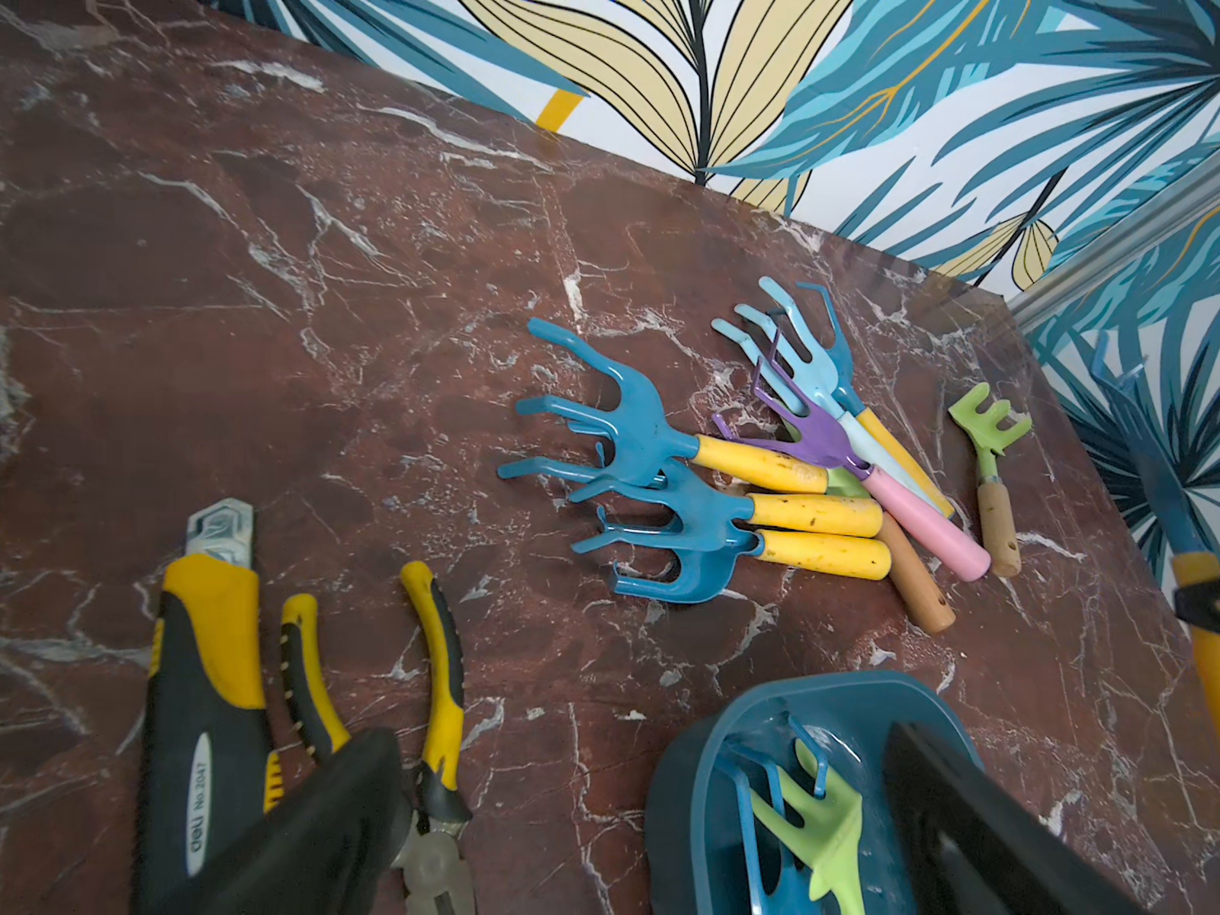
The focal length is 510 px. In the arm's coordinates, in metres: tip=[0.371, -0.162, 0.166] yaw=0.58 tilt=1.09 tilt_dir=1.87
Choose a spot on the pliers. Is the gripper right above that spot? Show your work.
Pliers: pixel (426, 840)
Spot straight below the gripper: (471, 772)
Error right in the picture ≈ -0.015 m
Error up in the picture ≈ -0.021 m
Picture right, in the arm's axes = (cos(yaw), sin(yaw)) = (cos(0.58), sin(0.58)) = (0.836, 0.548)
Picture up, in the arm's axes = (-sin(yaw), cos(yaw)) = (-0.548, 0.836)
Move = error right · picture right + error up · picture up = -0.015 · (0.836, 0.548) + (-0.021) · (-0.548, 0.836) = (-0.001, -0.026) m
New position = tip + move = (0.371, -0.162) + (-0.001, -0.026) = (0.370, -0.188) m
Distance to move = √((-0.001)² + (-0.026)²) = 0.026 m
Lined up (within 0.02 m)? 0.026 ≥ 0.02, so no
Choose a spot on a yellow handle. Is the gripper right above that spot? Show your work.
Yellow handle: pixel (853, 557)
Spot straight below the gripper: (471, 772)
Error right in the picture ≈ 0.218 m
Error up in the picture ≈ 0.114 m
Picture right, in the arm's axes = (cos(yaw), sin(yaw)) = (cos(0.58), sin(0.58)) = (0.836, 0.548)
Picture up, in the arm's axes = (-sin(yaw), cos(yaw)) = (-0.548, 0.836)
Move = error right · picture right + error up · picture up = 0.218 · (0.836, 0.548) + 0.114 · (-0.548, 0.836) = (0.120, 0.215) m
New position = tip + move = (0.371, -0.162) + (0.120, 0.215) = (0.491, 0.053) m
Distance to move = √(0.120² + 0.215²) = 0.246 m
Lined up (within 0.02 m)? 0.246 ≥ 0.02, so no
